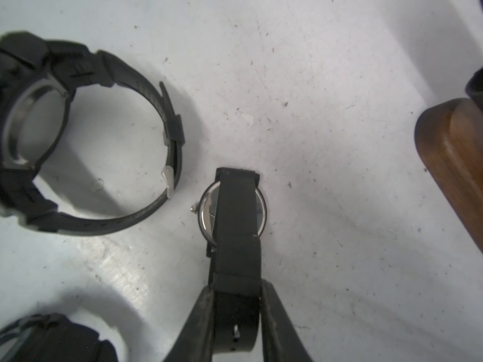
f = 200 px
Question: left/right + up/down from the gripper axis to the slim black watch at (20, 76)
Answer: Left: 7.2 cm; up: 8.7 cm.

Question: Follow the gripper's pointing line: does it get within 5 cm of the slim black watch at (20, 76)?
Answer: Nope.

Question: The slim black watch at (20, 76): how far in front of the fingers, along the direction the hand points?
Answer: Around 1.2 cm.

